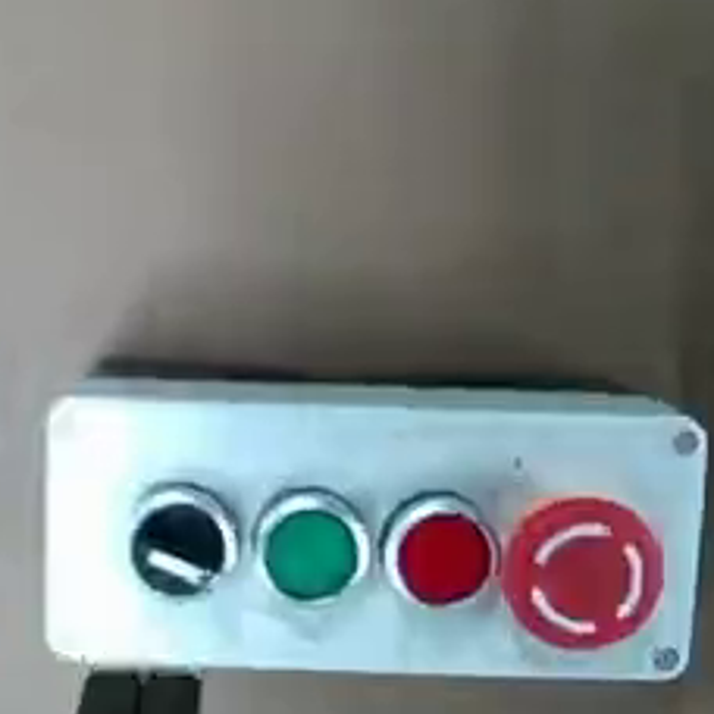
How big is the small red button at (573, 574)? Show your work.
Actual size ≈ 3.8 cm
Endpoints: (505, 574), (662, 574)
Size in pixels = 662 − 505 = 157 px
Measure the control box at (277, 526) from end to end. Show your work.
Actual size ≈ 17.0 cm
Endpoints: (44, 520), (698, 538)
Size in pixels = √((698 − 44)² + (538 − 520)²) = 654 px
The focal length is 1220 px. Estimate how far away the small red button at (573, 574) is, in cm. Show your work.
Depth = focal length × actual size ÷ size in pixels = 1220 × 3.8 ÷ 157 = 29.5 cm
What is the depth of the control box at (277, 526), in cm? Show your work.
Depth = focal length × actual size ÷ size in pixels = 1220 × 17.0 ÷ 654 = 31.7 cm
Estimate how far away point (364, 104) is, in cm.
36.7
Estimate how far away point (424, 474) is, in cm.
31.5
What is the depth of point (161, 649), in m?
0.32
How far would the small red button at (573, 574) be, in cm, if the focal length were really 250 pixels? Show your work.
Depth = focal length × actual size ÷ size in pixels = 250 × 3.8 ÷ 157 = 6.1 cm
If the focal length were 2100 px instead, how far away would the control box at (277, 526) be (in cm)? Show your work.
Depth = focal length × actual size ÷ size in pixels = 2100 × 17.0 ÷ 654 = 54.6 cm
